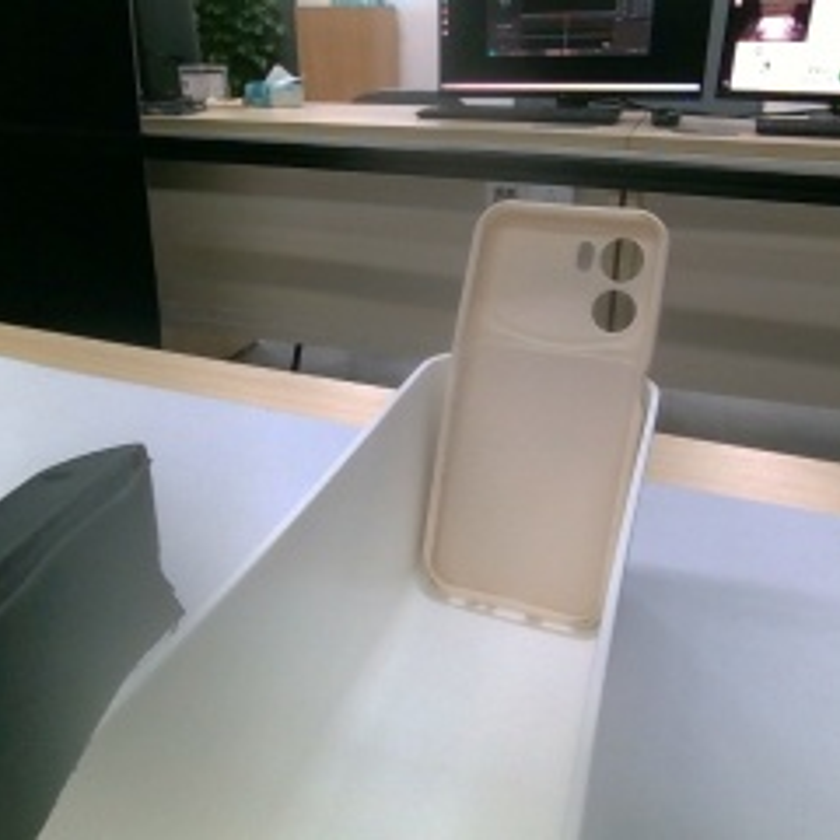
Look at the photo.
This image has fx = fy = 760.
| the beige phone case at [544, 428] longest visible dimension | 17 centimeters |
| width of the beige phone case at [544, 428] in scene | 8 centimeters |
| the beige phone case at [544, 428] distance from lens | 32 centimeters |
